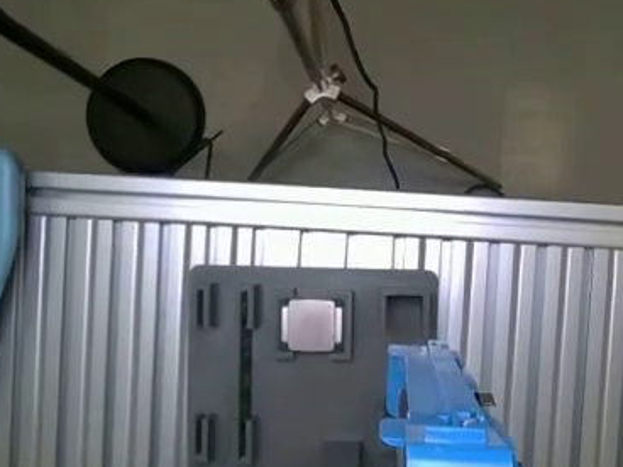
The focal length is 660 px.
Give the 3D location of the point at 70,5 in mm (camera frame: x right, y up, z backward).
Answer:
(-494, 469, -1463)

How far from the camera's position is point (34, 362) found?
583 millimetres

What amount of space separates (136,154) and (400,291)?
3.260 ft

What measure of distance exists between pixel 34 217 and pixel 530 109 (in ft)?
3.428

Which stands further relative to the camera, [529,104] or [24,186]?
[529,104]

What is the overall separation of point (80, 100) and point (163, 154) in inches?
9.05

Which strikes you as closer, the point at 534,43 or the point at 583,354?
the point at 583,354

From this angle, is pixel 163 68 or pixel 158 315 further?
pixel 163 68

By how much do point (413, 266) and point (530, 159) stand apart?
88.2 cm

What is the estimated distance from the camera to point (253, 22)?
1.414 metres

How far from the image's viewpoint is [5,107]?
4.861ft

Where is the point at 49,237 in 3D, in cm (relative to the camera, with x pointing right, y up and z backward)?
(-21.9, -0.5, -58.6)

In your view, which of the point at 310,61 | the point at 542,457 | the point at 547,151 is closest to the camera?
the point at 542,457

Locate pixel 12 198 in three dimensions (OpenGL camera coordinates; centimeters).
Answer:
(-23.2, 2.6, -54.9)

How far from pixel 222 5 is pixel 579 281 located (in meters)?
1.099

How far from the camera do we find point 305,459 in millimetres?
547

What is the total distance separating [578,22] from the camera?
1.338 meters

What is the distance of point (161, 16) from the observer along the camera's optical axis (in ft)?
4.718

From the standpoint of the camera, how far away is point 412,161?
1.335 m

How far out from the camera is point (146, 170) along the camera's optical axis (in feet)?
4.573

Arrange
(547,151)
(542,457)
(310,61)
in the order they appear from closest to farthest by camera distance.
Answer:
(542,457) < (310,61) < (547,151)

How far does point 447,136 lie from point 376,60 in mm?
214

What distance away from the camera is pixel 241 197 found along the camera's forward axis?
1.871ft
